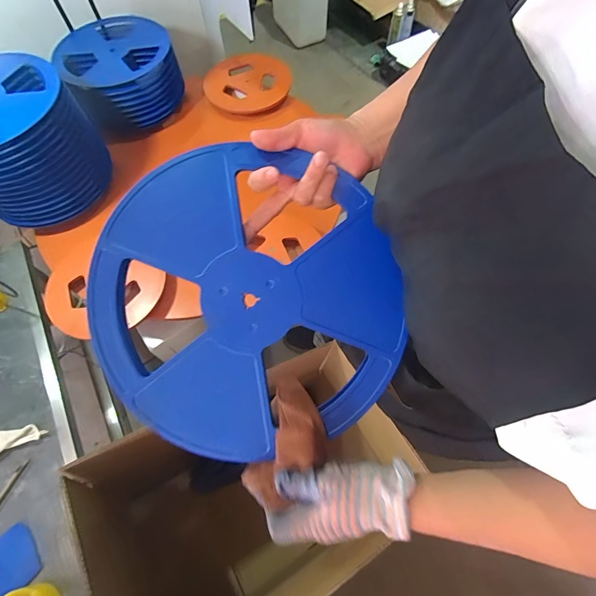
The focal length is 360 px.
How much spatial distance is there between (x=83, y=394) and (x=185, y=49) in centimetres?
124.7

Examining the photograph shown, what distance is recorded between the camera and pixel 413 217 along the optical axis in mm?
259

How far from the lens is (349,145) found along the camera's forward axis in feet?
1.185

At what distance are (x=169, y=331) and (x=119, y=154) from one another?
0.549 metres

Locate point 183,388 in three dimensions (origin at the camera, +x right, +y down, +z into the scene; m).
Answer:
(-0.118, 0.093, 0.371)

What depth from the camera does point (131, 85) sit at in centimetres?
94.6

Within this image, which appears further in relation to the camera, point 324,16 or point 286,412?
point 324,16

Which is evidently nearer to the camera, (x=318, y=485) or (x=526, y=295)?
(x=526, y=295)

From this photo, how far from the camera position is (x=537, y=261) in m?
0.190

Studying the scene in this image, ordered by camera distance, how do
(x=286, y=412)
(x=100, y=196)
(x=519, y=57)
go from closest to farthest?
(x=519, y=57) < (x=286, y=412) < (x=100, y=196)

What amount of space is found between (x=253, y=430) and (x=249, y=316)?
12.0 centimetres

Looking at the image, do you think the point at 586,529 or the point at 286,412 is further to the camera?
the point at 286,412

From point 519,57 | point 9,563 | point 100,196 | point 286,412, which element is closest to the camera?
point 519,57

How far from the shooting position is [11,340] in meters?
0.867

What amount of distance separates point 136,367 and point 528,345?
1.117 ft

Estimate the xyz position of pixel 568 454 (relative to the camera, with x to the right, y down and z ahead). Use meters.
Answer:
(0.151, 0.087, 0.200)

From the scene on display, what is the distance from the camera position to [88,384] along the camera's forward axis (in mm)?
1160

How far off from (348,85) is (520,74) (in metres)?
1.974

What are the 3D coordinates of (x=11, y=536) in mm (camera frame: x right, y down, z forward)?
(-550, 458, 691)

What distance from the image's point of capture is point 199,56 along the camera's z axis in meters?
1.351

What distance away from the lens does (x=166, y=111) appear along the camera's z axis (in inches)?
41.63

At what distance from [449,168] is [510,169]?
1.67 inches

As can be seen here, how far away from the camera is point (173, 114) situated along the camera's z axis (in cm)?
108.9
